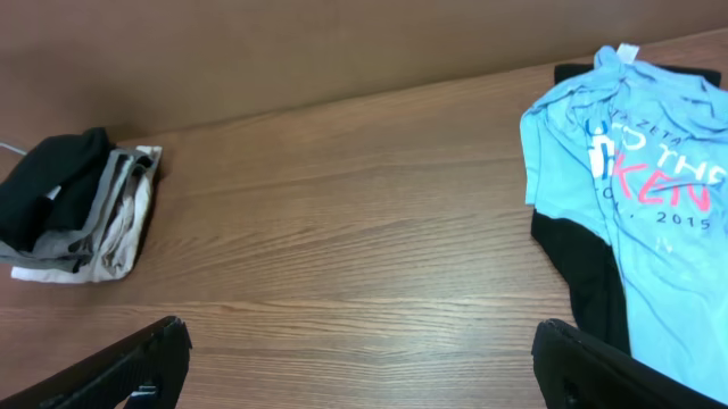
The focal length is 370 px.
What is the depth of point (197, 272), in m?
0.66
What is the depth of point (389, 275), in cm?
55.7
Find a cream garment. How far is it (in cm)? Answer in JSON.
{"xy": [109, 266], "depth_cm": 68.4}
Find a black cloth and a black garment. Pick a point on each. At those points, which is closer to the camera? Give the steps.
Black cloth: at (64, 164), depth ≈ 65.1 cm
Black garment: at (580, 253), depth ≈ 47.1 cm
Compare the depths: 47.1 < 65.1
Closer to the camera: black garment
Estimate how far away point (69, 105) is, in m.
0.73
